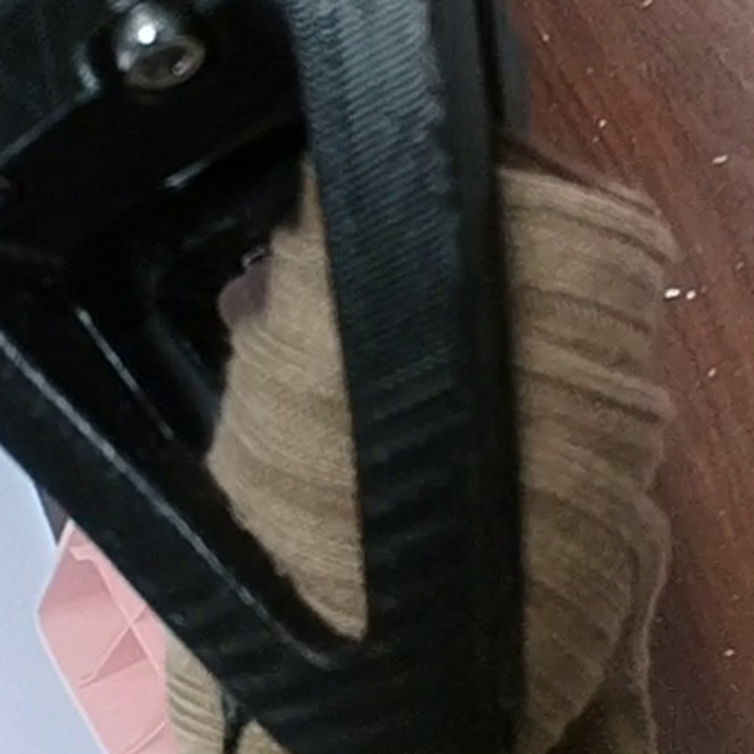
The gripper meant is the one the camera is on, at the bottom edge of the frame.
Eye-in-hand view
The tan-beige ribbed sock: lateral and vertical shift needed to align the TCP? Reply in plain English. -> 0.02 m right and 0.07 m up.
